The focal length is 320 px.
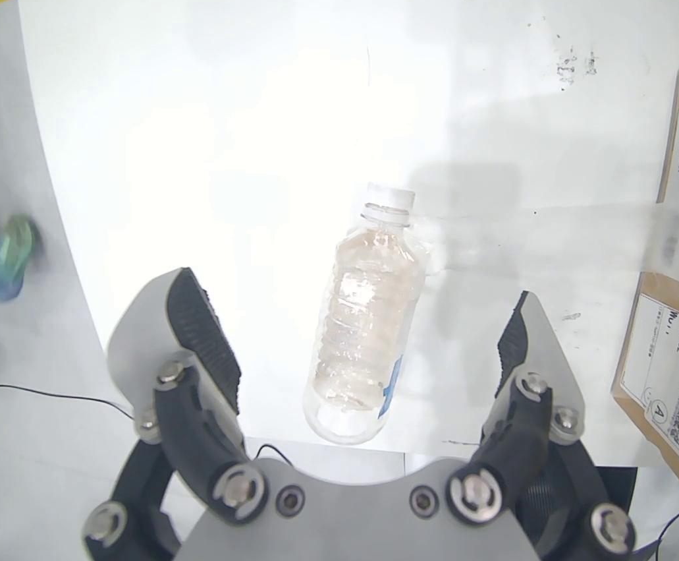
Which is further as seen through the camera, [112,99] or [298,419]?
[298,419]

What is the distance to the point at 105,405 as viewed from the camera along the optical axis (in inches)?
49.91

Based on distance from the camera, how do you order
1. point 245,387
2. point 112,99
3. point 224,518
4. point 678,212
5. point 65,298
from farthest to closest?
point 65,298, point 245,387, point 112,99, point 678,212, point 224,518

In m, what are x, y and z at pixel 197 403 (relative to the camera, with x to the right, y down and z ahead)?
(-0.035, 0.031, 0.079)

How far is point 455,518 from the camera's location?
55mm

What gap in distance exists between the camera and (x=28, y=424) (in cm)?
143.2

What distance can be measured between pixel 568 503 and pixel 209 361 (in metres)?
0.103

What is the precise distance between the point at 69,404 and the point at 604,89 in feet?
6.023

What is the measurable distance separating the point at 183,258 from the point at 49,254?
1.169 meters

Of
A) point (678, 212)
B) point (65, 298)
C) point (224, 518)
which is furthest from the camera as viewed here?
point (65, 298)

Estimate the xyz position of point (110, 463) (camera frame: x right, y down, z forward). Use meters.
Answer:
(-1.023, 0.814, 1.393)

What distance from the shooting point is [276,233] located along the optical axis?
25.2cm

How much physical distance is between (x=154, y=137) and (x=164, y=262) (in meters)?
0.102

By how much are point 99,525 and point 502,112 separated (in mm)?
256

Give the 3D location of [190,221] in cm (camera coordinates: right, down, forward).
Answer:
(-12.3, -4.8, 26.4)

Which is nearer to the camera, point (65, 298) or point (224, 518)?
point (224, 518)

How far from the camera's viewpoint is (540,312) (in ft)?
0.351

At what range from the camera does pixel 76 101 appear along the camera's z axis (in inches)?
9.82

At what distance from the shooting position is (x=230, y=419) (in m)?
0.088

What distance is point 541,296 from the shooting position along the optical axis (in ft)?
0.731

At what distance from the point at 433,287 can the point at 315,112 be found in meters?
0.152

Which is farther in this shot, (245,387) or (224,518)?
(245,387)

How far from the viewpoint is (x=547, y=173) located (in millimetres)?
196
